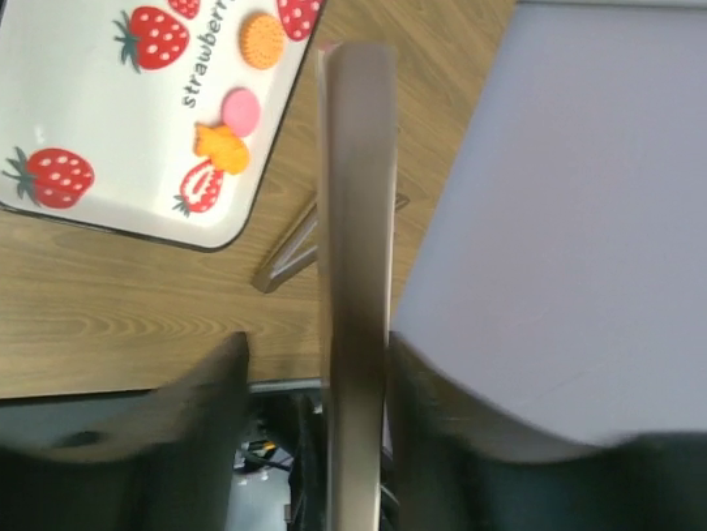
**If the gripper were to line up with the pink cookie near (240, 107), would it shift left or right?**
Left.

**Is the round orange cookie near (260, 35) left or right of the gripper, and by how much?**
Left 5.1 centimetres.

**How far forward is the round orange cookie near (260, 35), measured from the fingertips along where the gripper points?**
38.8 centimetres.

**remaining fingertip advance to the pink cookie near (240, 107)?**
35.2 centimetres.

